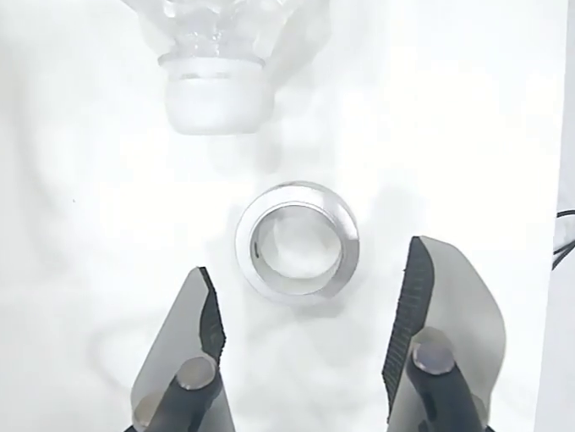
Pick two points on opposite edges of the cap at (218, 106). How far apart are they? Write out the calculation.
True span: about 2.1 cm
Endpoints: (218, 58), (218, 135)
Span in pixels = 135 - 58 = 77 px
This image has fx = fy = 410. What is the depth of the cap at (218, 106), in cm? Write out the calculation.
Depth = focal length * true span / span in pixels = 410 * 2.1 / 77 = 11.2 cm
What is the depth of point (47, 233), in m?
0.181
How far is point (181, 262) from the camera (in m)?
0.181
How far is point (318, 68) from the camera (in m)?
0.152
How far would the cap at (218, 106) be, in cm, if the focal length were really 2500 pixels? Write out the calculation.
Depth = focal length * true span / span in pixels = 2500 * 2.1 / 77 = 68.2 cm
